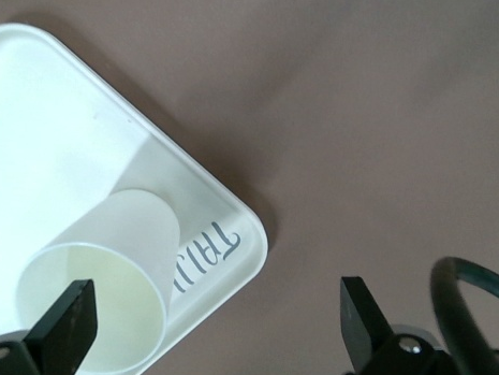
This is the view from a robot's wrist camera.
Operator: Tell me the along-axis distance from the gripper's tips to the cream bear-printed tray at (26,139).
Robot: Roughly 10.7 cm ahead of the tips.
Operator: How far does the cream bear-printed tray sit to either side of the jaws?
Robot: 12.8 cm to the left.
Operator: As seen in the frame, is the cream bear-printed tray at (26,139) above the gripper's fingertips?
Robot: Yes.
